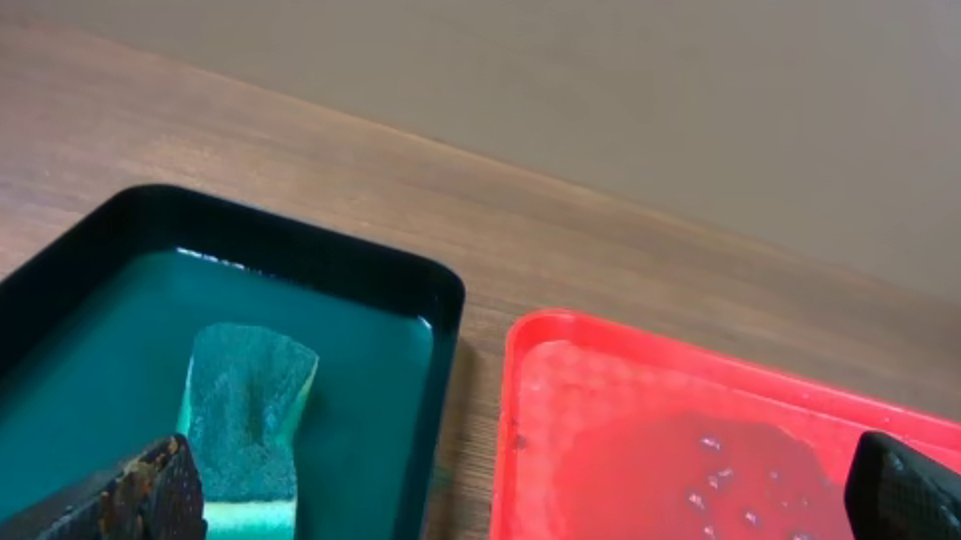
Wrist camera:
**Question:** left/right distance from the fingertips to the sponge at <250, 409>
(Unit: inches) A rough figure will do. Just the number. Positive means right.
**Answer:** -4

**Question:** Measured only along the gripper's pointing direction, how far away from the fingertips is the sponge at <250, 409>? (Unit: inches) A rough figure will do. Just the number.
**Answer:** 5

